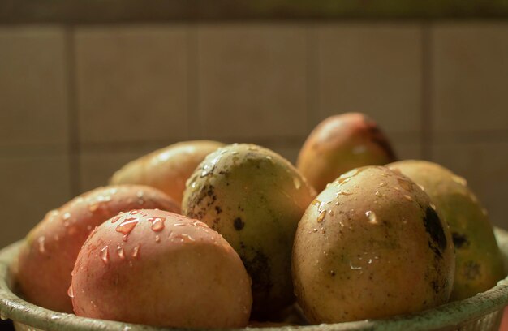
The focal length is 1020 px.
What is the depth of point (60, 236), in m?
0.592
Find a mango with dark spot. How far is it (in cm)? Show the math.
Location: (253, 214)
Edges: (229, 146), (284, 307)
Size in the image = √((284 - 229)² + (307 - 146)²) = 170 px
Real size ≈ 9.5 cm
Distance = focal length · real size / size in the image = 1020 · 9.5 / 170 = 57.0 cm
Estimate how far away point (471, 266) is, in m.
0.596
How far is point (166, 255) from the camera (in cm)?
50.1
